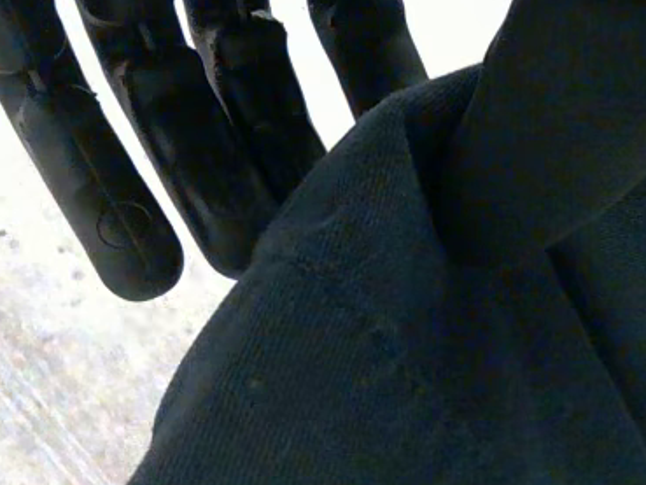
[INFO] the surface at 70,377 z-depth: 25.0 in
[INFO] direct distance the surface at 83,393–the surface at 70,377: 0.7 in
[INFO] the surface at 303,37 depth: 36.4 in
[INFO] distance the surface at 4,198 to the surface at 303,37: 17.5 in
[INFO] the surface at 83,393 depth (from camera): 25.1 in
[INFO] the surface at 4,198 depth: 26.2 in
